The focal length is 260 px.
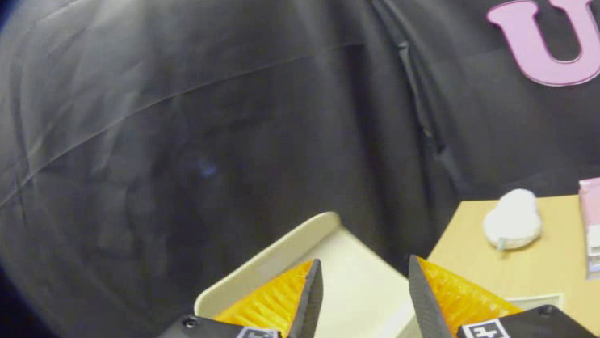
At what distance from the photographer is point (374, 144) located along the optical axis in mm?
668

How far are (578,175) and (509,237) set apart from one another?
421mm

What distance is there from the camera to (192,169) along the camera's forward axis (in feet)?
1.59

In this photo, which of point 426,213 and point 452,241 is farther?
point 426,213

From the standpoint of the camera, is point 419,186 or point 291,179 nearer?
point 291,179

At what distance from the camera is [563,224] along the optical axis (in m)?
0.37

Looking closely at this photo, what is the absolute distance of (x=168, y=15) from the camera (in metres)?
0.44

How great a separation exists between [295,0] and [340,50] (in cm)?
20.1

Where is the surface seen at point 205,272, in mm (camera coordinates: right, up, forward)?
(-207, -239, 485)

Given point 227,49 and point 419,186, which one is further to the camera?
point 419,186

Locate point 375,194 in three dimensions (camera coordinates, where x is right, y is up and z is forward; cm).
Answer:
(18.7, -7.5, 64.5)

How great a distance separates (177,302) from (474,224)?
2.521 feet

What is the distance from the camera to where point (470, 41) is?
552mm

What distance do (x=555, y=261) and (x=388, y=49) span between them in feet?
2.53

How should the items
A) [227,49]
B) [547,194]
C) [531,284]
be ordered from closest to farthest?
[531,284]
[227,49]
[547,194]

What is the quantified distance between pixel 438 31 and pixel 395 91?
0.863 feet

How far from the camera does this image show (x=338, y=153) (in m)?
0.60

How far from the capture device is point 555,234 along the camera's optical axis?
36.7 cm

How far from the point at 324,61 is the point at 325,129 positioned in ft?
0.63

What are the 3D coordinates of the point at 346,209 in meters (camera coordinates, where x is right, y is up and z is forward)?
(0.107, -0.110, 0.606)

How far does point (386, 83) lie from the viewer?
67.8 centimetres

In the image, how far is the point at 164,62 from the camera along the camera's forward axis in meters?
0.46

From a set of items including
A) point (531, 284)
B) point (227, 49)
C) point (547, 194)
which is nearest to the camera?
point (531, 284)
